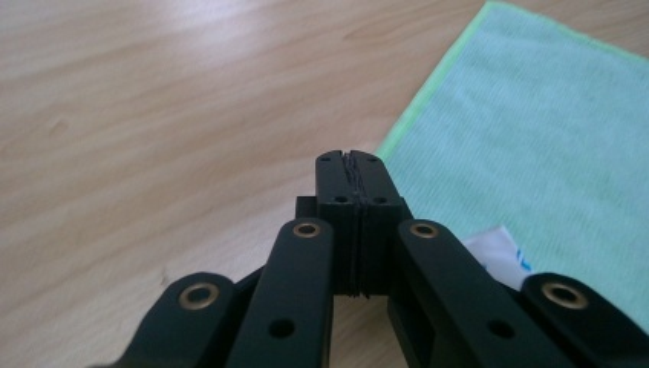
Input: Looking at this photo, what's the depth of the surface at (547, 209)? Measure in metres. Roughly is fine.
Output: roughly 0.16 metres
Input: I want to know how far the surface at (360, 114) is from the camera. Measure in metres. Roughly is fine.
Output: roughly 0.17 metres
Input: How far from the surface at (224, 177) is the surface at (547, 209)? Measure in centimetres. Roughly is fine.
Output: roughly 15 centimetres
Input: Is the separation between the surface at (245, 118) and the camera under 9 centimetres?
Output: no
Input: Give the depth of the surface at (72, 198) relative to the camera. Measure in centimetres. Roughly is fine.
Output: roughly 14 centimetres
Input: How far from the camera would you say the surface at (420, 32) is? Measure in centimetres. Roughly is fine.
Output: roughly 21 centimetres
